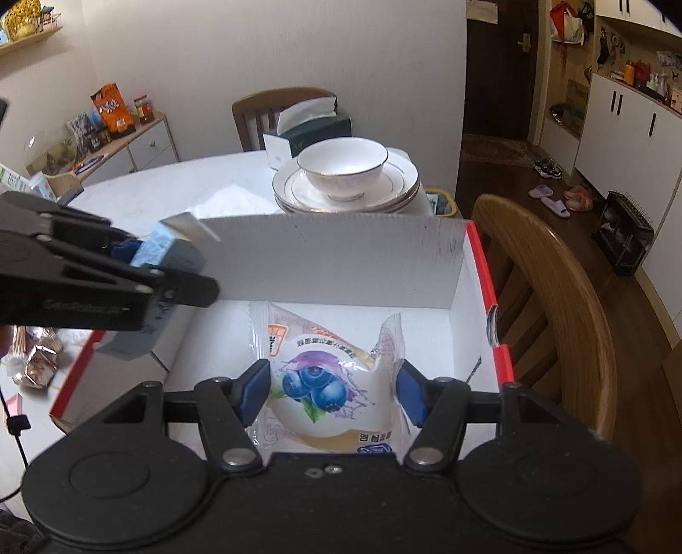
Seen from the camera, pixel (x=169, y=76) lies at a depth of 100.3 cm.
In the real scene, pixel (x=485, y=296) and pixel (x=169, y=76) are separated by 147.9 cm, point to point.
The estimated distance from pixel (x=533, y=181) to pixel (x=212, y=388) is 252.7 cm.
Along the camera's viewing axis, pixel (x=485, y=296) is 18.4 cm out.
